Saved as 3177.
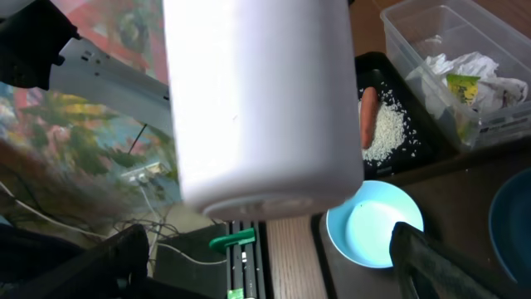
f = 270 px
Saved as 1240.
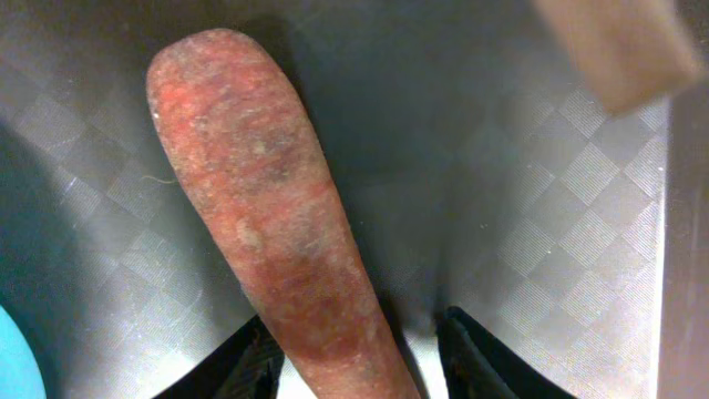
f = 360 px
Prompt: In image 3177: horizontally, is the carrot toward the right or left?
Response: right

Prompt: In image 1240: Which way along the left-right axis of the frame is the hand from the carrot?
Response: right

